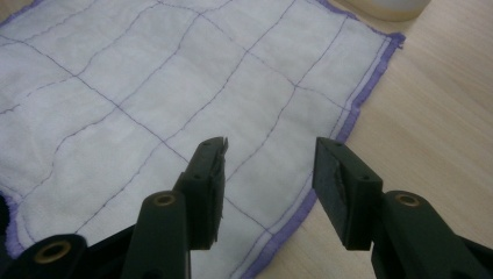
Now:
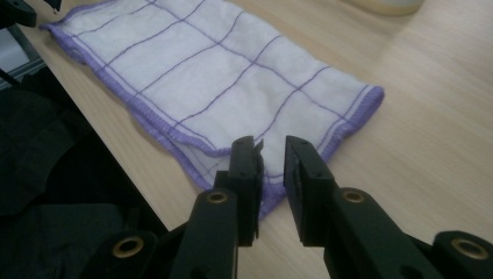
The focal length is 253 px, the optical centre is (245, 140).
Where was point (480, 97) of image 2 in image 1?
[478, 128]
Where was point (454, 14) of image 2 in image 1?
[457, 20]
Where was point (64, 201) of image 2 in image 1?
hidden
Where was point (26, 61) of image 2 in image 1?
out of view
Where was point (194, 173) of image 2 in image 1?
hidden
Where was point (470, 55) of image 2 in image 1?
[471, 74]
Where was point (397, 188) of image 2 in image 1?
hidden
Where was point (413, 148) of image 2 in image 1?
hidden
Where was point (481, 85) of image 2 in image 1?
[480, 113]
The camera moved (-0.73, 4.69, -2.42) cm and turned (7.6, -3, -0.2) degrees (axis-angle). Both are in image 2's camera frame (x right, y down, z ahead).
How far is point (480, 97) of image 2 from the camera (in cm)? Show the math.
Same point in image 1: (478, 128)
Lens distortion: small
Corrected for the turn = (478, 128) rotated by (-7.6, 3, 0.2) degrees = (504, 163)
Disparity in y = 163 - 97 = 66 px
Pixels from centre = 163 - 140 = 23 px
Depth = (focal length * move down - pixels from centre * move ahead) / disparity = (253 * 4.69 - 23 * (-2.42)) / 66 = (1186.57 - (-55.66)) / 66 = 1242.23 / 66 = 18.8 cm
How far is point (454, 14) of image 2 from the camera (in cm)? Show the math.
Same point in image 1: (457, 20)
Lens distortion: small
Corrected for the turn = (457, 20) rotated by (-7.6, 3, 0.2) degrees = (469, 55)
Disparity in y = 55 - 14 = 41 px
Pixels from centre = 55 - 140 = -85 px
Depth = (focal length * move down - pixels from centre * move ahead) / disparity = (253 * 4.69 - (-85) * (-2.42)) / 41 = (1186.57 - 205.7) / 41 = 980.87 / 41 = 23.9 cm
